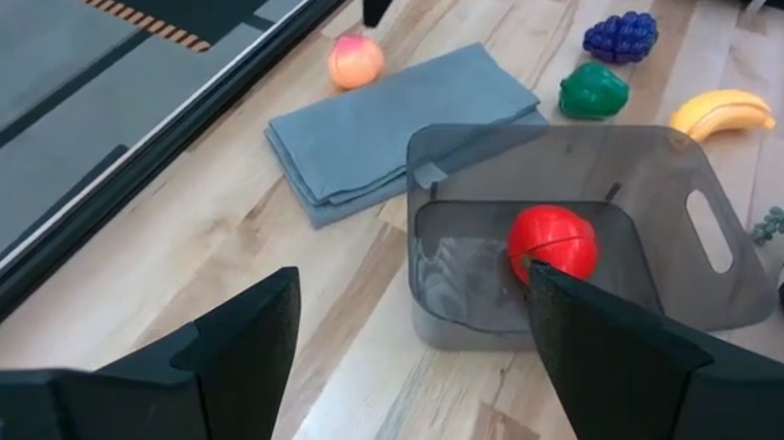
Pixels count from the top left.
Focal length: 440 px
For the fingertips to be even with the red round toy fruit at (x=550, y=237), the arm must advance 16.8 centimeters.
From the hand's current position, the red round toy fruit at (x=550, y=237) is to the right.
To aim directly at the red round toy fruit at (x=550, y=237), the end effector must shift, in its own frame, down.
